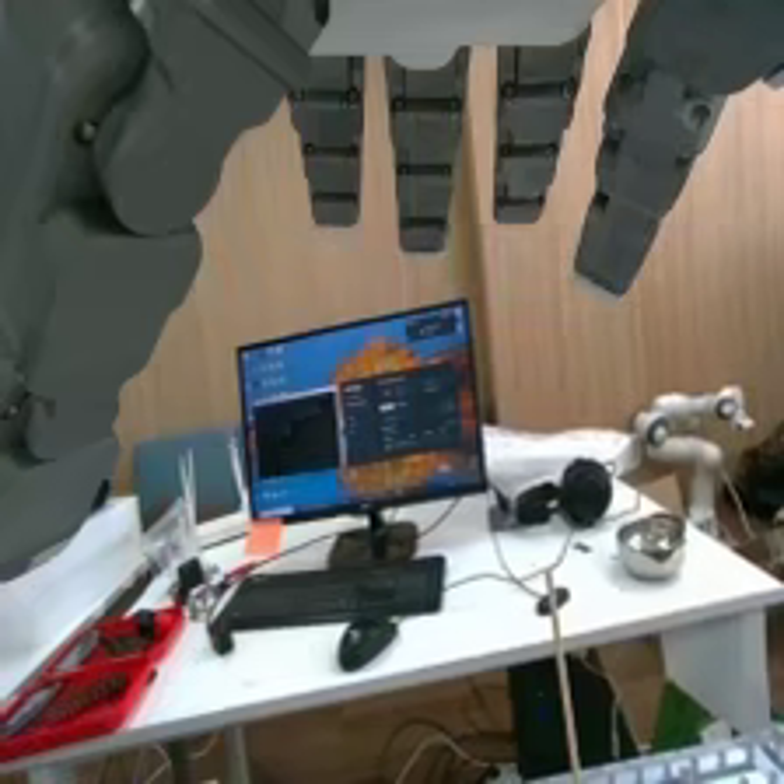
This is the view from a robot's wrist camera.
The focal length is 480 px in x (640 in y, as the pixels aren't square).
Operator: Edge to edge, how wide is the metal bowl in cm?
Robot: Roughly 10.3 cm.
Operator: depth check: the metal bowl vs the monitor, which is farther
Robot: The monitor.
Operator: how far between the monitor @ (x=362, y=418) and the metal bowl @ (x=649, y=547)
Report lengths in cm.
Robot: Roughly 60.1 cm.
